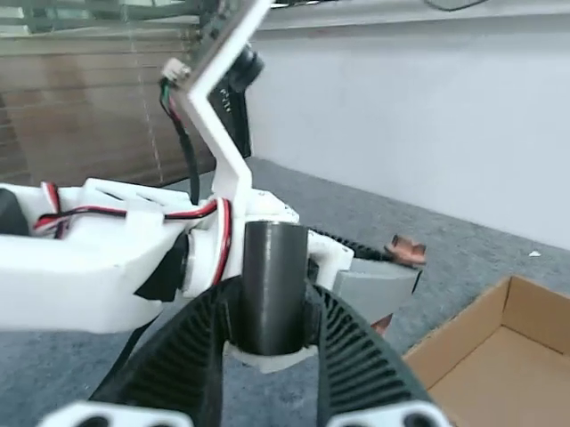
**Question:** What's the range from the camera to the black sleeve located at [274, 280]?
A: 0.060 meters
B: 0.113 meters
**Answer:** B: 0.113 meters

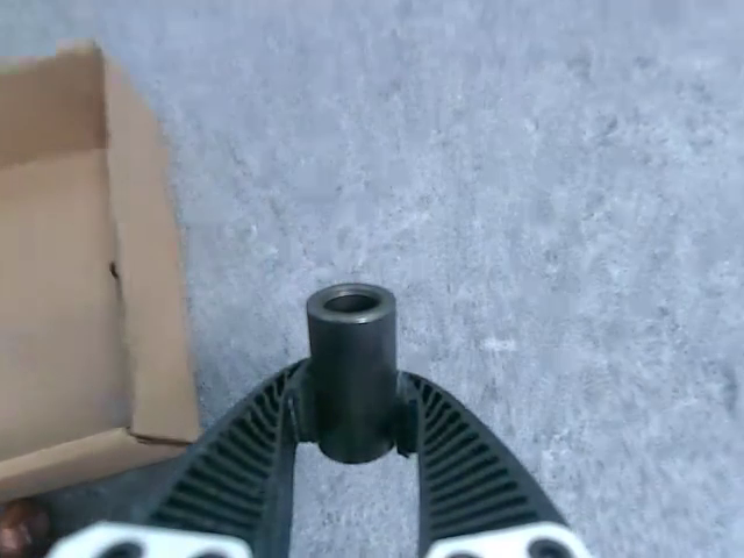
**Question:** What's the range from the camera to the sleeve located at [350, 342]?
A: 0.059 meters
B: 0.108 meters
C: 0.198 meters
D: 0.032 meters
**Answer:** B: 0.108 meters

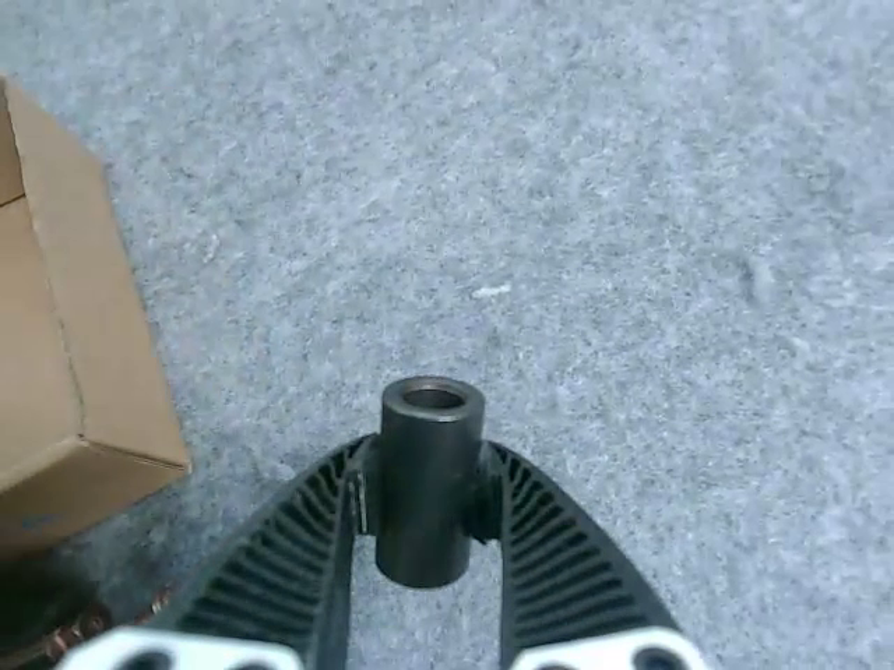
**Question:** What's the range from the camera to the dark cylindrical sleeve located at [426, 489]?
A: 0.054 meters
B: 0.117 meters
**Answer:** B: 0.117 meters

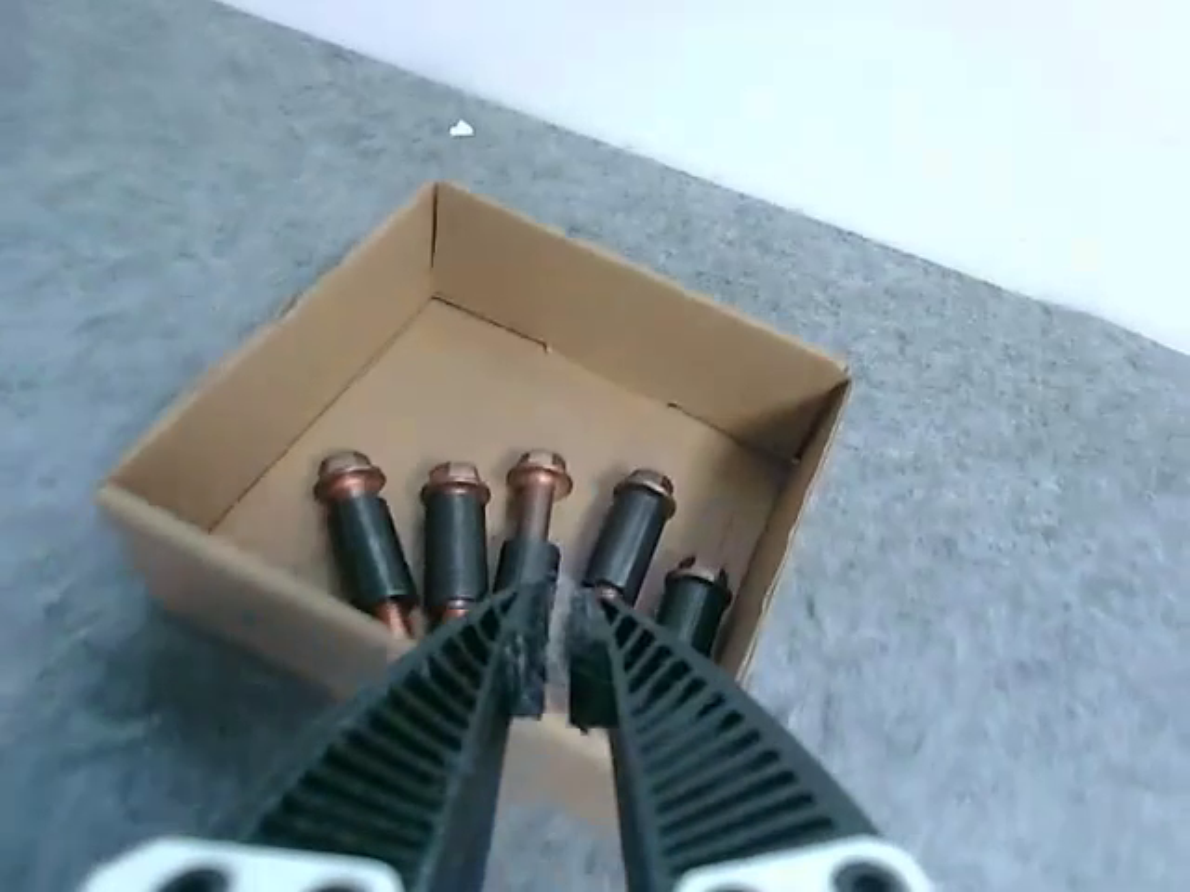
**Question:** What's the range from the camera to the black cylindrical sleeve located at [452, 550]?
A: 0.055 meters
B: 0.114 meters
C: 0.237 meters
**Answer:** C: 0.237 meters

